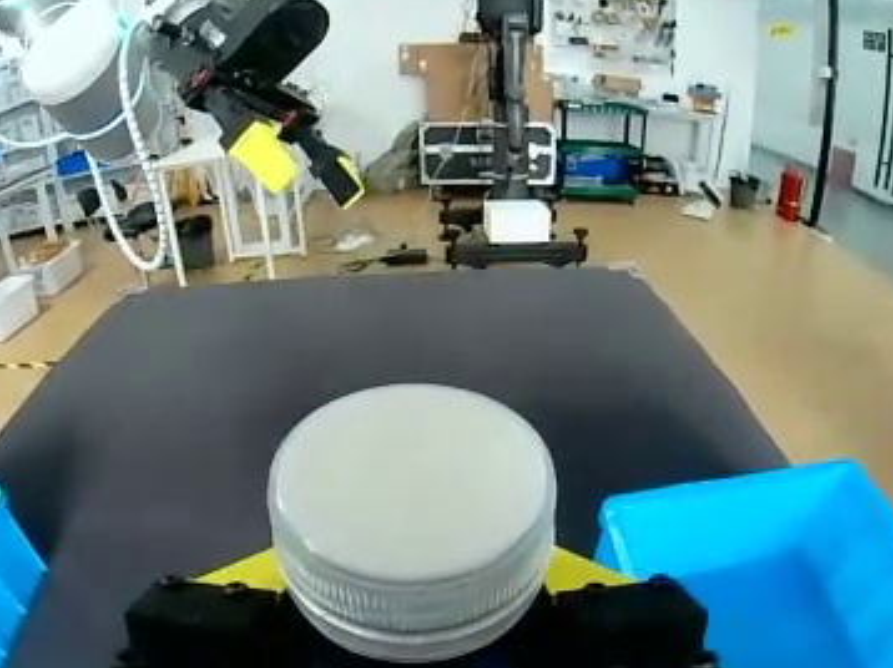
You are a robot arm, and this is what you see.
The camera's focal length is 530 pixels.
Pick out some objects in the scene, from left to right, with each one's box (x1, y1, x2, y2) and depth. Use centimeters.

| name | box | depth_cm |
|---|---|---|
| white storage bin | [32, 242, 85, 297] | 241.8 |
| black trash can | [177, 214, 217, 272] | 249.2 |
| cardboard box | [399, 40, 554, 122] | 345.8 |
| red fire extinguisher | [776, 167, 806, 222] | 331.4 |

